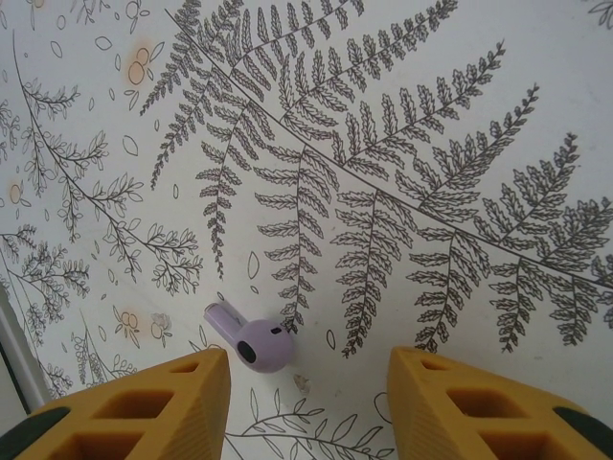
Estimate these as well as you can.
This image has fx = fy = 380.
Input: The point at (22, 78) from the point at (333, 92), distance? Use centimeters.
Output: ~16.2 cm
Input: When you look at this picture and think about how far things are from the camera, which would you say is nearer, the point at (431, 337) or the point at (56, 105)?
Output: Going with the point at (431, 337).
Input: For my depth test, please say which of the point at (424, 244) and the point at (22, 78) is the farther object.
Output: The point at (22, 78), by depth.
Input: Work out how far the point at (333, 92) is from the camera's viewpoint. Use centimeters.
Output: 10.3 cm from the camera.
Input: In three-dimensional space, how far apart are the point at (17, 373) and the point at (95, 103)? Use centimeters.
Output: approx 13.2 cm
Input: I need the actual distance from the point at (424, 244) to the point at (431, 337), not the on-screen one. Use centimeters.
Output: roughly 2.3 cm
